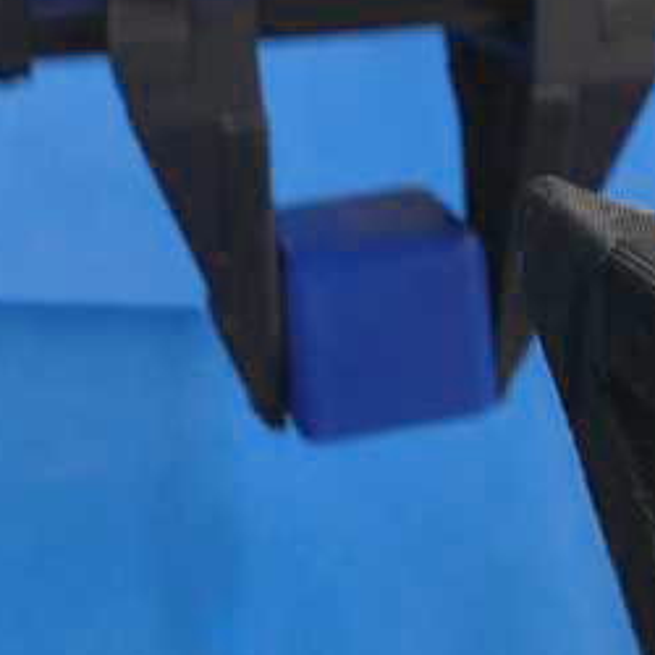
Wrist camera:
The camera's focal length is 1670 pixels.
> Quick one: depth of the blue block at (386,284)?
Depth: 30.0 cm.
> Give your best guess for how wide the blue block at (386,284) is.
Around 3.6 cm, I'd say.
